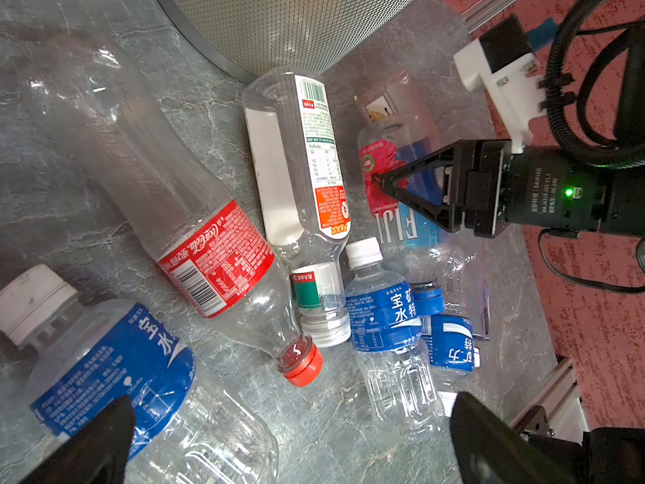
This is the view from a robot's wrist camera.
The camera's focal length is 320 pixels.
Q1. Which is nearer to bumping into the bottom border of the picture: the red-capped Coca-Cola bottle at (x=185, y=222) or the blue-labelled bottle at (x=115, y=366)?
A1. the blue-labelled bottle

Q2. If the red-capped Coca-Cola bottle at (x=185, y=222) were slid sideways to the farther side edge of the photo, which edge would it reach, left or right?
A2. right

